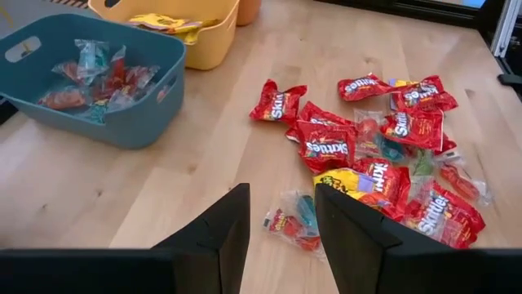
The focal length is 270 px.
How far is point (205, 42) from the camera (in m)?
0.375
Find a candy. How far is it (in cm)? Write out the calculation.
Position in the image: (327, 150)
Endpoints: (300, 147), (354, 149)
Apparent size = √((354 - 300)² + (149 - 147)²) = 54 px
Real size ≈ 6.7 cm
Distance from the camera = focal length · real size / apparent size = 270 · 6.7 / 54 = 33.5 cm
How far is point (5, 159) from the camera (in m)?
0.296
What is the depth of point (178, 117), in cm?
35.8
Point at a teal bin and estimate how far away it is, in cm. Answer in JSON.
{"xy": [134, 125], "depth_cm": 27.8}
